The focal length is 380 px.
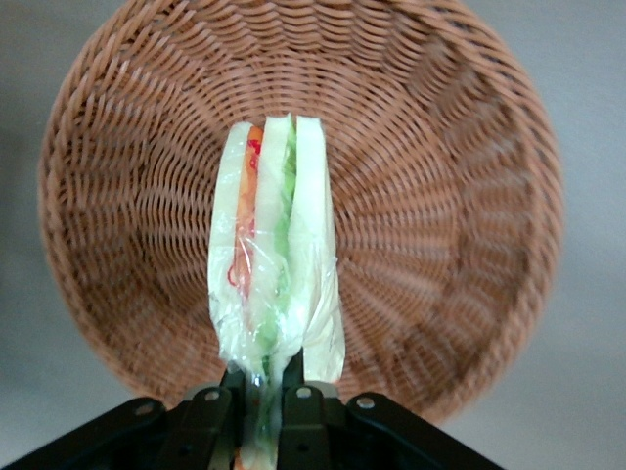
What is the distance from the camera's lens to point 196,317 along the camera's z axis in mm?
278

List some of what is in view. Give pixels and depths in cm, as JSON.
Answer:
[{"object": "sandwich", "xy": [276, 284], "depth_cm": 15.5}]

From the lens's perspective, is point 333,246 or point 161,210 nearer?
point 333,246

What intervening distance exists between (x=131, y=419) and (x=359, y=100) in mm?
199

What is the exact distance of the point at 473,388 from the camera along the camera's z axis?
8.82 inches

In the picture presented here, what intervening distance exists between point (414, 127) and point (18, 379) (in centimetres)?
37.8

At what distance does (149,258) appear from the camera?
0.270 metres

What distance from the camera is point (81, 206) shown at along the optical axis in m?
0.229

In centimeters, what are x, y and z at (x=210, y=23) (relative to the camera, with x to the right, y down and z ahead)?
(-5.6, -11.6, 20.2)

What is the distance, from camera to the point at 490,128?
198 mm

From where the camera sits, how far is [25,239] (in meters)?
0.288

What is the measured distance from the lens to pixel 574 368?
0.277 m

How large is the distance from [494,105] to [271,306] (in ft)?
0.481

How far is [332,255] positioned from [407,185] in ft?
0.306

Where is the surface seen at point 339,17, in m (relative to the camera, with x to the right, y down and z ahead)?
(0.013, -0.116, 0.196)

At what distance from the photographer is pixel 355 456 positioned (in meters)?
0.106

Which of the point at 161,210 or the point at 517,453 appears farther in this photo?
the point at 517,453

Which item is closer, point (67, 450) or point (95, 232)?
point (67, 450)
